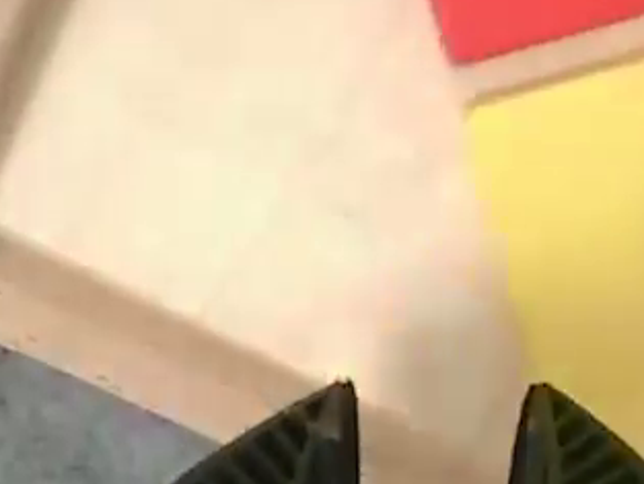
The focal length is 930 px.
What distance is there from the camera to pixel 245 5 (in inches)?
4.94

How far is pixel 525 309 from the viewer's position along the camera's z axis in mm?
130

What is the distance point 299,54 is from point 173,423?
0.060 meters

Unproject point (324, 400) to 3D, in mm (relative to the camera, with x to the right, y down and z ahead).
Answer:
(0, 20, 116)

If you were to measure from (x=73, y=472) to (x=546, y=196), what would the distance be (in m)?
0.084

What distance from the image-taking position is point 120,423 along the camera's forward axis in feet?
0.478

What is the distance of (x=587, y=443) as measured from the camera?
107 mm

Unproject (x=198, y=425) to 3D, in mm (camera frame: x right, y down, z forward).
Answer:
(-18, 27, 140)

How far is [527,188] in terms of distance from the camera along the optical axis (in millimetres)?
125

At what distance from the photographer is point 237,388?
139 millimetres

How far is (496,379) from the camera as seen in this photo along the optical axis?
0.451ft

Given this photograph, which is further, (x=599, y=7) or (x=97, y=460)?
(x=97, y=460)

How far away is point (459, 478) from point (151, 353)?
50 millimetres

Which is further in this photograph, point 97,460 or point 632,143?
point 97,460

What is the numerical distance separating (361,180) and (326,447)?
0.039 metres

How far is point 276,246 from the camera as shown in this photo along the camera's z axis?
0.134 metres
